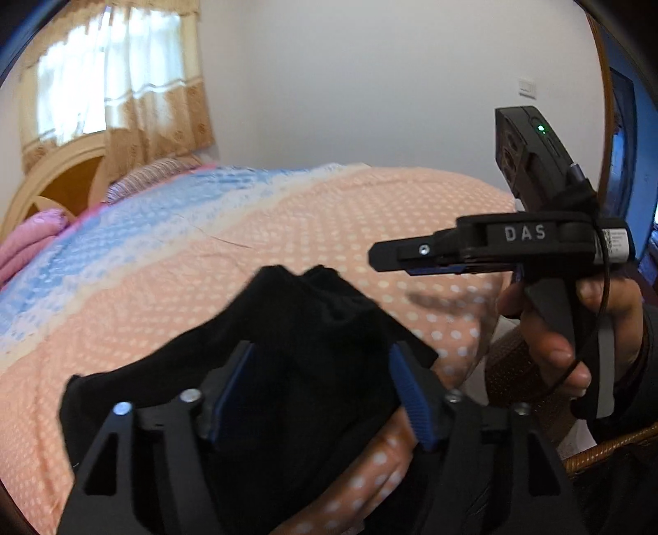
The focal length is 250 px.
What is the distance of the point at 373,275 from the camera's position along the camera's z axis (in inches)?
11.08

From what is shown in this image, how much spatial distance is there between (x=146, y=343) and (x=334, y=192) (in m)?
0.435

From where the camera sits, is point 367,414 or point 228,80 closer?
point 367,414

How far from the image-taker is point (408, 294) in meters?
0.260

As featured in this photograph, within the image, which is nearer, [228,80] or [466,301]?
[466,301]

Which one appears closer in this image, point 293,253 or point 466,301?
point 466,301

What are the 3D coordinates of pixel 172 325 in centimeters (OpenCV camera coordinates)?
(-16.6, 4.7, 24.4)

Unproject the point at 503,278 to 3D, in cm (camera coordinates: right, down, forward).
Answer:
(23.7, -0.6, 27.1)

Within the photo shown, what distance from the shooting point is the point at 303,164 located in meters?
1.775

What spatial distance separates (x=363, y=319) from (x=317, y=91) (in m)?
1.693

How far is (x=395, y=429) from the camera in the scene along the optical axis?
0.491 ft

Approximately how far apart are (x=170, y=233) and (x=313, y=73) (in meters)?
1.473

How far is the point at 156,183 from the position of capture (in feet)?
3.837

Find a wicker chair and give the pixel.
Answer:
(535, 371)

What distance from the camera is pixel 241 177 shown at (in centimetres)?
82.6

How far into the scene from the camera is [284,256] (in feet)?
1.066

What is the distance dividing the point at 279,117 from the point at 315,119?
1.245 feet

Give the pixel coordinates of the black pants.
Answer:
(288, 354)

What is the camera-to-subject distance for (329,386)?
15.7 cm
